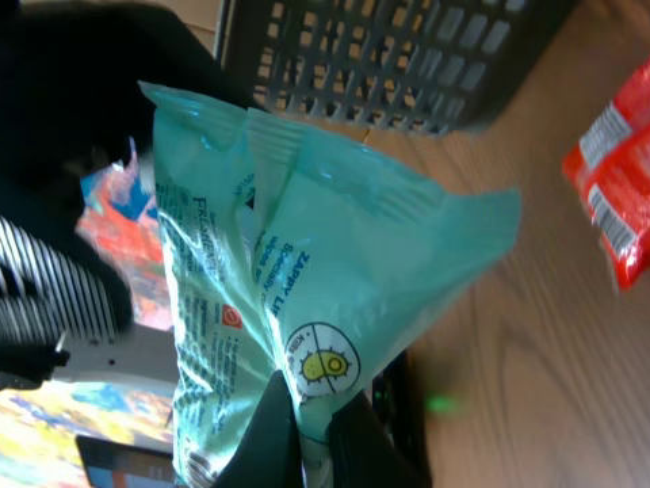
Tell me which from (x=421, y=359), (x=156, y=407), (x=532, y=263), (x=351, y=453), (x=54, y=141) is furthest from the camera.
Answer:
(x=156, y=407)

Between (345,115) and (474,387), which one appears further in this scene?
(345,115)

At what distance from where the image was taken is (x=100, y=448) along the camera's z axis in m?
1.383

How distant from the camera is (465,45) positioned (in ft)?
1.250

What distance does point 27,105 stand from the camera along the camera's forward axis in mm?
123

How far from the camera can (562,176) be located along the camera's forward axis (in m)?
0.343

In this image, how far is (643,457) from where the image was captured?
242 mm

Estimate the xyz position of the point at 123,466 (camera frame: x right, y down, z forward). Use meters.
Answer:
(-0.689, 0.762, 1.463)

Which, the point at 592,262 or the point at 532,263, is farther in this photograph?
the point at 532,263

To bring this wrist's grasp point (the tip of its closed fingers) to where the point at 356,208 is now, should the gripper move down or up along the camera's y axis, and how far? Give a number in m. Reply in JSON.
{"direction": "up", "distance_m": 0.041}

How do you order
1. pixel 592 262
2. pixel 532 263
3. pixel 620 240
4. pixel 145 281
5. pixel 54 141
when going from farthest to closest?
pixel 145 281, pixel 532 263, pixel 592 262, pixel 620 240, pixel 54 141

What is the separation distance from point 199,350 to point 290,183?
0.183 ft

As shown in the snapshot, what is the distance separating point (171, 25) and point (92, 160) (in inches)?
2.21

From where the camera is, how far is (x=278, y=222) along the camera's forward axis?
0.276 ft

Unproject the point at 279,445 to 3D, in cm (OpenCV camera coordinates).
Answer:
(-0.7, 2.9, 6.3)

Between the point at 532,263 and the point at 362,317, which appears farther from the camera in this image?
the point at 532,263

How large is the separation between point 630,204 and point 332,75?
0.817 feet

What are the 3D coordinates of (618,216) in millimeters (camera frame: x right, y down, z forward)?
(162, -15, 250)

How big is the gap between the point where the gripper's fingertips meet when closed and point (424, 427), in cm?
40.4

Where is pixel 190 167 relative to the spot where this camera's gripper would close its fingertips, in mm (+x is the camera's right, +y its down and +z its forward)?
(-26, -52, 6)

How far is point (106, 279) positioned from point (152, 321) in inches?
51.08

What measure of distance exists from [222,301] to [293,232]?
3.7cm

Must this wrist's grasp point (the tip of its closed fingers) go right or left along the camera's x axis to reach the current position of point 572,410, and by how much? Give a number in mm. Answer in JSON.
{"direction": "right", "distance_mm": 164}

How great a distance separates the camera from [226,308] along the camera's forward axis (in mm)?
109

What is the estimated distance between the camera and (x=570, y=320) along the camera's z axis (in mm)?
307

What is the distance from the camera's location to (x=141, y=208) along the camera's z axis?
1017 mm

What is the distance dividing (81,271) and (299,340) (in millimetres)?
39
